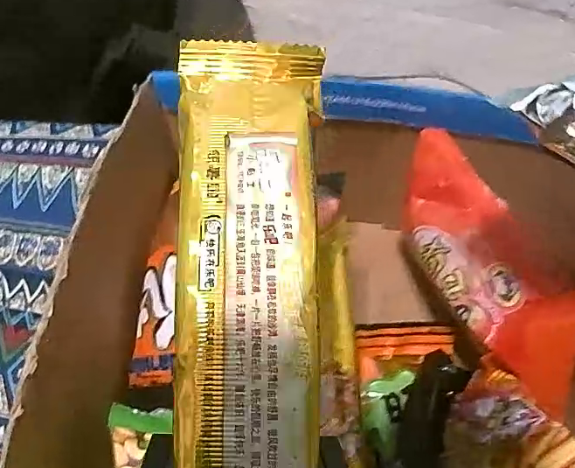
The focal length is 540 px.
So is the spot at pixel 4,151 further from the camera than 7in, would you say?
yes
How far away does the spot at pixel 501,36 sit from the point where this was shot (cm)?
78.0cm or so.
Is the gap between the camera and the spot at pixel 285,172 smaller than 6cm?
no
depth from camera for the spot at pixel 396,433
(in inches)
Depth: 7.6in.
